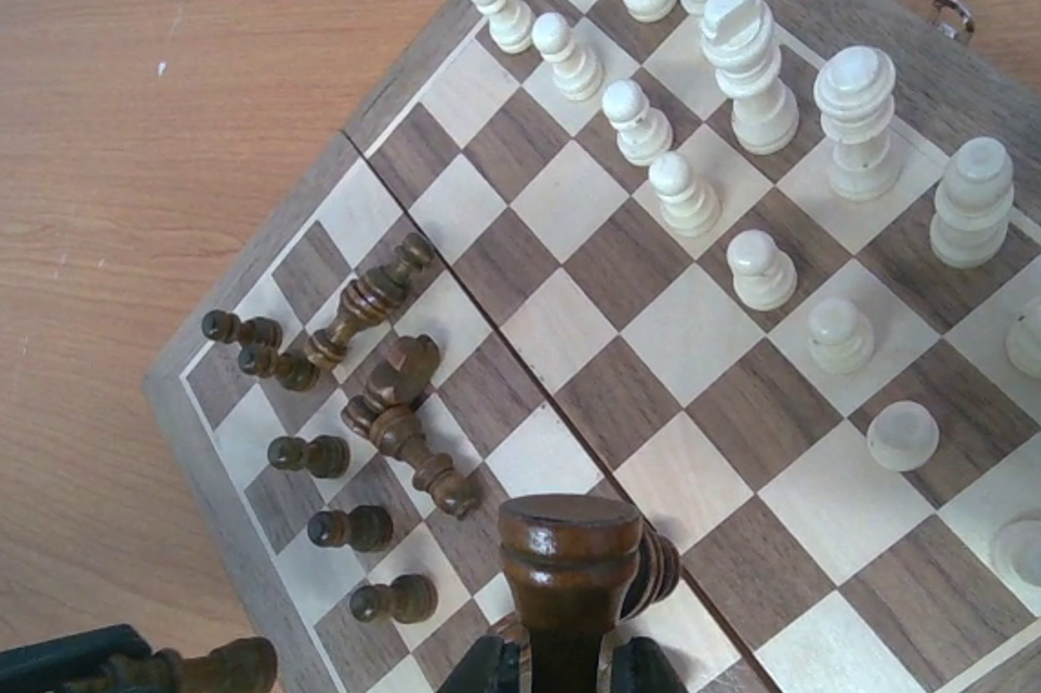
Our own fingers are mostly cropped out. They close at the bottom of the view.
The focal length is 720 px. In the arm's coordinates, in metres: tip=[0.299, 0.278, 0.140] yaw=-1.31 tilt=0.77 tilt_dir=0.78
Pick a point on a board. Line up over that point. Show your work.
Board: at (843, 619)
Going straight down, the gripper lands at: (572, 666)
Error right in the picture ≈ 0.024 m
Error up in the picture ≈ -0.002 m
Picture right, in the arm's axes = (cos(yaw), sin(yaw)) = (cos(-1.31), sin(-1.31)) = (0.258, -0.966)
Picture up, in the arm's axes = (-sin(yaw), cos(yaw)) = (0.966, 0.258)
Move = error right * picture right + error up * picture up = 0.024 * (0.258, -0.966) + (-0.002) * (0.966, 0.258) = (0.004, -0.024) m
New position = tip + move = (0.299, 0.278) + (0.004, -0.024) = (0.303, 0.254) m
Distance to move = sqrt(0.004^2 + (-0.024)^2) = 0.024 m
Already lined up (within 0.02 m)? 0.024 >= 0.02, so no
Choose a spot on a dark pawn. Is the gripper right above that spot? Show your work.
Dark pawn: at (326, 455)
Going straight down, the gripper lands at: (572, 666)
Error right in the picture ≈ -0.136 m
Error up in the picture ≈ 0.047 m
Picture right, in the arm's axes = (cos(yaw), sin(yaw)) = (cos(-1.31), sin(-1.31)) = (0.258, -0.966)
Picture up, in the arm's axes = (-sin(yaw), cos(yaw)) = (0.966, 0.258)
Move = error right * picture right + error up * picture up = -0.136 * (0.258, -0.966) + 0.047 * (0.966, 0.258) = (0.010, 0.144) m
New position = tip + move = (0.299, 0.278) + (0.010, 0.144) = (0.309, 0.422) m
Distance to move = sqrt(0.010^2 + 0.144^2) = 0.144 m
Lined up (within 0.02 m)? 0.144 >= 0.02, so no
